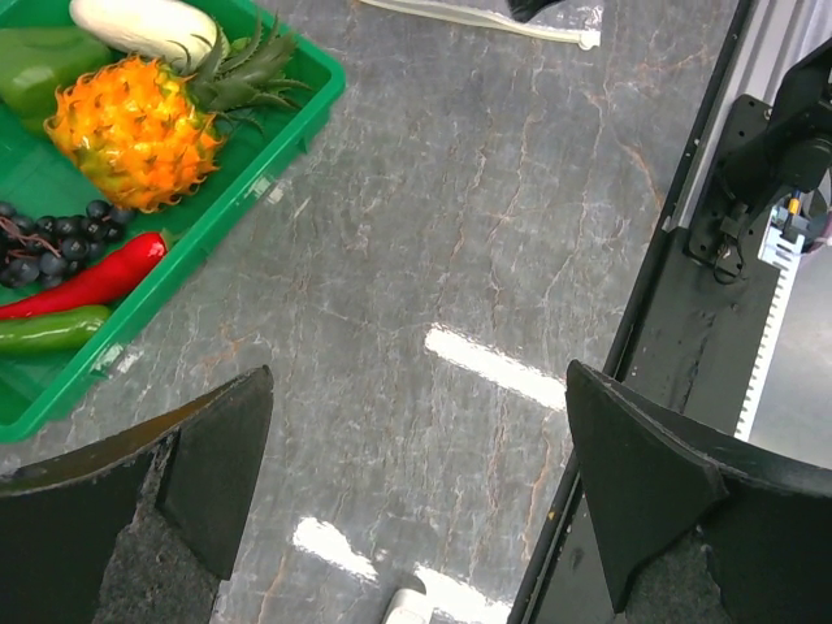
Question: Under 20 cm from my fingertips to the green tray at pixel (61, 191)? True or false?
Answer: False

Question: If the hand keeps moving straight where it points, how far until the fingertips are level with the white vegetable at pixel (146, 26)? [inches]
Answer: 14.3 in from the fingertips.

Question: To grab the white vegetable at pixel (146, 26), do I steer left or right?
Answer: left

